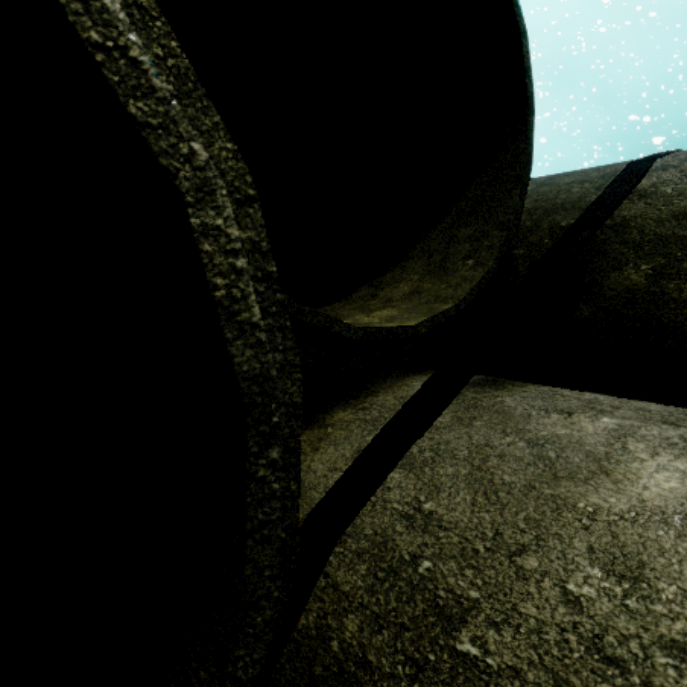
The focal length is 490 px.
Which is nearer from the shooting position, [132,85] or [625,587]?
[132,85]

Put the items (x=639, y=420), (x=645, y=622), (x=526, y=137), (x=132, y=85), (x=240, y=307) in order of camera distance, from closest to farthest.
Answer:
(x=132, y=85) → (x=240, y=307) → (x=645, y=622) → (x=639, y=420) → (x=526, y=137)

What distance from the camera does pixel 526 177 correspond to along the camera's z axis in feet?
7.25

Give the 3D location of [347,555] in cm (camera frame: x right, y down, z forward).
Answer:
(1, 50, 117)

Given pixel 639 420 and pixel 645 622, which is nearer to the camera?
pixel 645 622

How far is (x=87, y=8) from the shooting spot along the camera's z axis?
0.48 metres

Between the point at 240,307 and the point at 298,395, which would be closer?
the point at 240,307

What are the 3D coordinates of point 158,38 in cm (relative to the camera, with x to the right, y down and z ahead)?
(-25, -41, 63)

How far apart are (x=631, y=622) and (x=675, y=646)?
0.21 ft

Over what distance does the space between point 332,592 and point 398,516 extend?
23 cm

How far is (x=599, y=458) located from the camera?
1.12m

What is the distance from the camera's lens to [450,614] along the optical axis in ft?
3.10

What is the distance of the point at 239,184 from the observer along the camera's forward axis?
728 millimetres

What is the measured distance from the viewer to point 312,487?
1402 millimetres

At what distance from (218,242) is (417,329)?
1.30m

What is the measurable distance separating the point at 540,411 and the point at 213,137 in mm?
1114

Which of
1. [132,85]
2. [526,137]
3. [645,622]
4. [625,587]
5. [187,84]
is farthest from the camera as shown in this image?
[526,137]

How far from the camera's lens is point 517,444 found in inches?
48.8

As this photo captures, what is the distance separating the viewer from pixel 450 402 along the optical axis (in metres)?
1.45

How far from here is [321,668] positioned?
1050 mm

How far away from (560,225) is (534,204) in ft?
0.88

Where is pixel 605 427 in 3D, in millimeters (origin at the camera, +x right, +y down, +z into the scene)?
(656, 209, 1223)

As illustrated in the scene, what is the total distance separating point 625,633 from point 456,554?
0.32 meters
